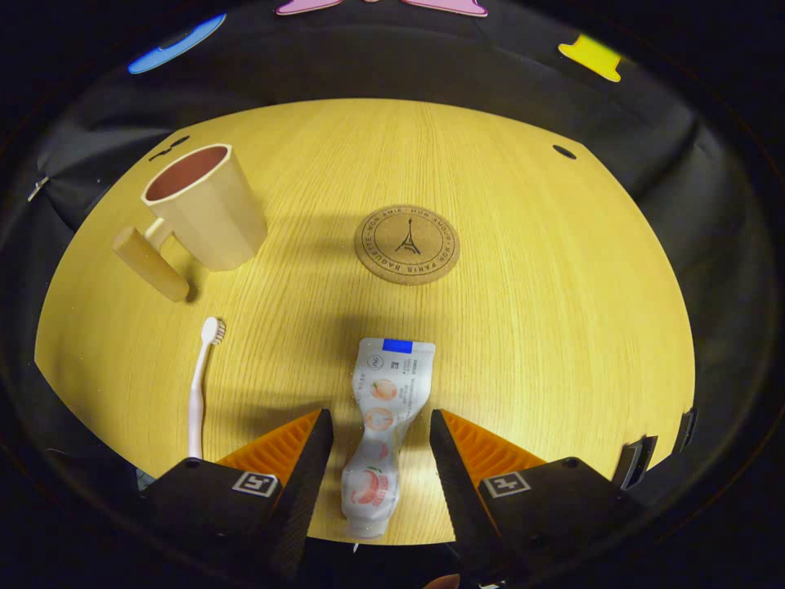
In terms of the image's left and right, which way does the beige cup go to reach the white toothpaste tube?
right

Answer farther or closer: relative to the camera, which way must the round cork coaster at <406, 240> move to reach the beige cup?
closer

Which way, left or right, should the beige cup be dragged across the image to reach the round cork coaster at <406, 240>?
right

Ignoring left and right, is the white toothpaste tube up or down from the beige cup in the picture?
down

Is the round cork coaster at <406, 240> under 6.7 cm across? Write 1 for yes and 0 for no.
0

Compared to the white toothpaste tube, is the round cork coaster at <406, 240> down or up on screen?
up

